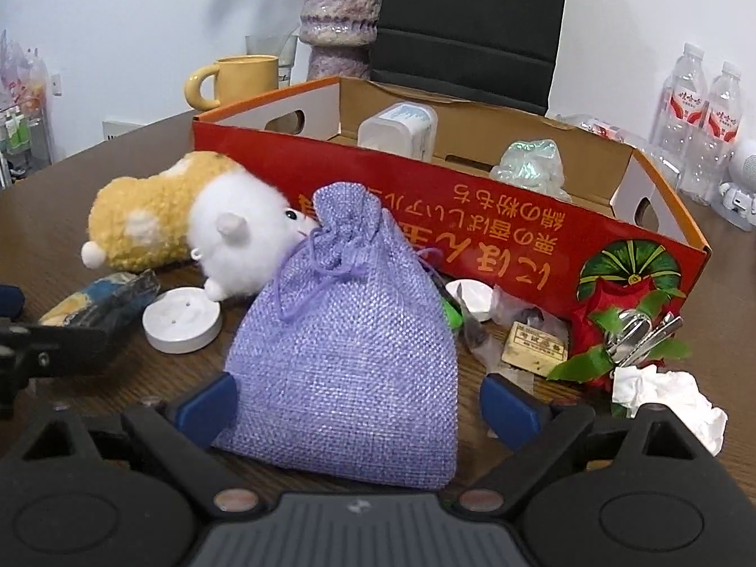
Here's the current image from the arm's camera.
Q: To be placed on the red cardboard box at (626, 227), does the purple drawstring pouch have to go down or up in the frame?
A: up
Q: To bring the red cardboard box at (626, 227) to the purple drawstring pouch, is the motion to the right or to the left in the image?
A: left
Q: Is the purple drawstring pouch too wide to grasp if the fingers open to 4 cm? (yes/no)
A: Yes
